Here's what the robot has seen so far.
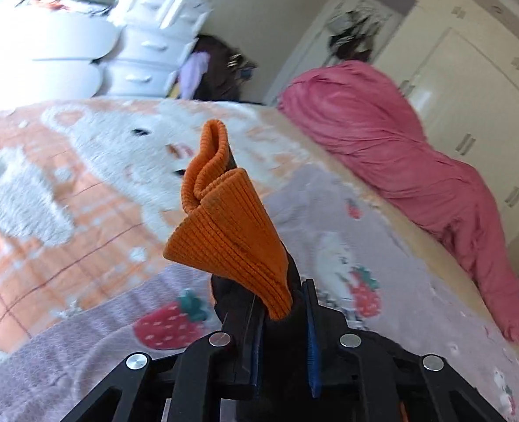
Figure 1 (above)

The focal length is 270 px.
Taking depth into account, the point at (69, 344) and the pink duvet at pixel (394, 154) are one hundred fourteen centimetres apart.
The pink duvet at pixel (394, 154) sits ninety-nine centimetres from the camera.
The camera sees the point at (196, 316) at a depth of twenty-two centimetres.
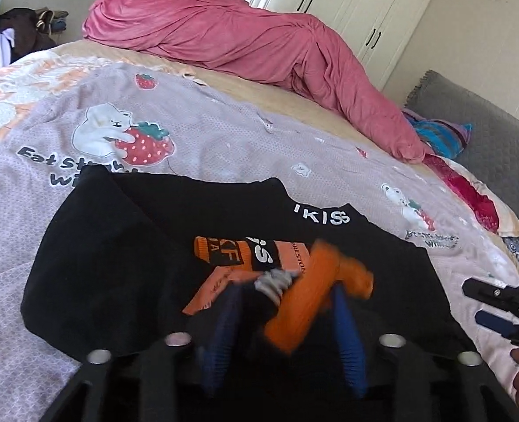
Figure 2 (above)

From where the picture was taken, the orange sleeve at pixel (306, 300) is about eleven centimetres away.
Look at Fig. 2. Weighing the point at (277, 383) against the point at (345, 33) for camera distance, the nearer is the point at (277, 383).
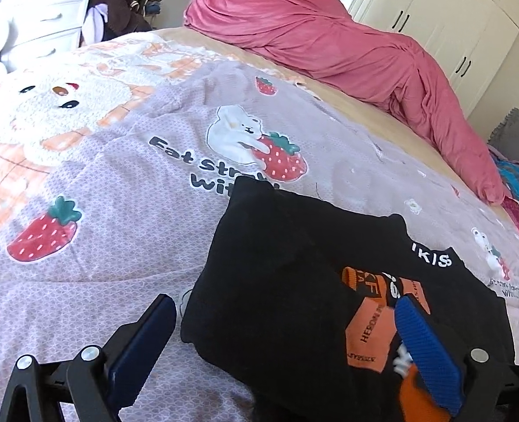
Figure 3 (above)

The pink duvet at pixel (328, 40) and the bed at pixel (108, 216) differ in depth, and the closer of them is the bed.
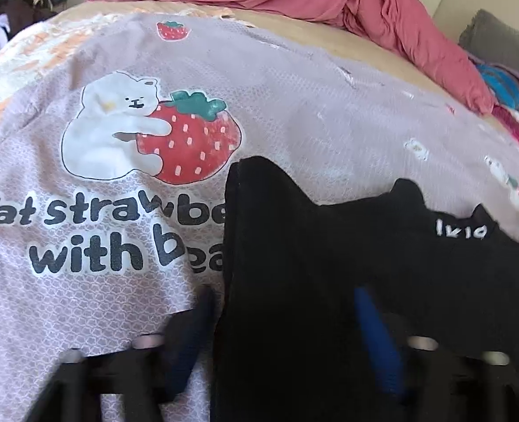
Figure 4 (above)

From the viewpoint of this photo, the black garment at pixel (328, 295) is thirteen centimetres away.
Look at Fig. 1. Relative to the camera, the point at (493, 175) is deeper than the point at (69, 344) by one hundred seventy-nine centimetres.
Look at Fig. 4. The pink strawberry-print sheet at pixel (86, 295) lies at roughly eleven centimetres from the camera.
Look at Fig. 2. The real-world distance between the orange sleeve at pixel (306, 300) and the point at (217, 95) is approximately fifty-seven centimetres.
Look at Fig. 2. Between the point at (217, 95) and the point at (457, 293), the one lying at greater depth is the point at (217, 95).
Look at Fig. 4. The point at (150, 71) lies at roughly twenty-five centimetres from the camera.
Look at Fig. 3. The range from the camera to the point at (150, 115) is thirty-two centimetres.
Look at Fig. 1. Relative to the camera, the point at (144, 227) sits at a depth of twenty-eight centimetres.
